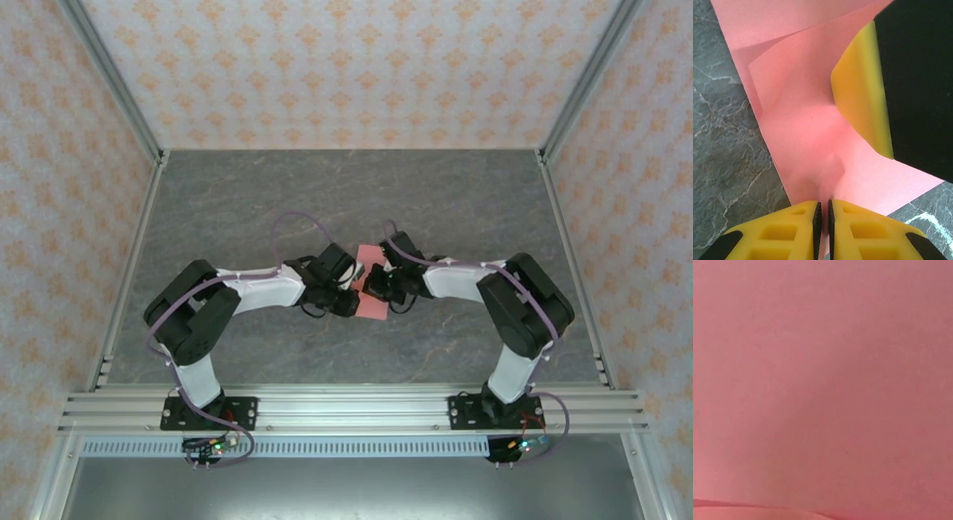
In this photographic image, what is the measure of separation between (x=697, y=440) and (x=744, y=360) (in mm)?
18

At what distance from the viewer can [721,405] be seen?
84mm

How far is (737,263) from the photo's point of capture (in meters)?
0.079

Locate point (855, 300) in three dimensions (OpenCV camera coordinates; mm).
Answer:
(4, -12, 71)

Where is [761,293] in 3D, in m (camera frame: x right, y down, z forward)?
(-0.009, -0.014, 0.078)

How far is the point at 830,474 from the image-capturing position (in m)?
0.077

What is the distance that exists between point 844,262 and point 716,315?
0.077 ft

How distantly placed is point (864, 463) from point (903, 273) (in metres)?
0.026

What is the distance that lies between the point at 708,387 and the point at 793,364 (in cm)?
1.7

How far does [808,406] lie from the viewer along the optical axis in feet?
0.252

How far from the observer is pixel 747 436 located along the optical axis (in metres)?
0.083

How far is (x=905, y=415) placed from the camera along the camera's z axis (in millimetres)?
70

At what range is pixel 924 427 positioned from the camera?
2.70 inches

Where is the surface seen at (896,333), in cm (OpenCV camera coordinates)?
(0.9, -0.7, 6.8)

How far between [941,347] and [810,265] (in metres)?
0.021

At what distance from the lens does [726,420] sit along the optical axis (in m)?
0.084

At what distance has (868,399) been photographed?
0.236 ft
